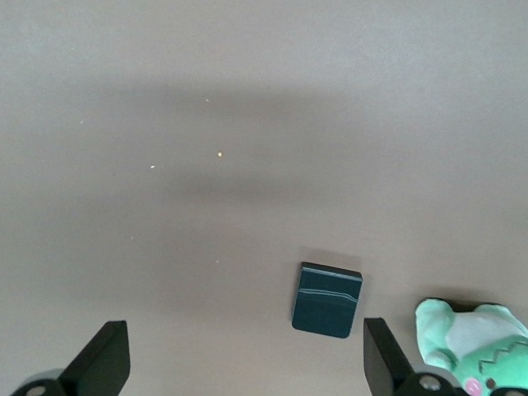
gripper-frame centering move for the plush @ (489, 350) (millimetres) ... right: 198, down: 105
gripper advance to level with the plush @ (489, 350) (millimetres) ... 162
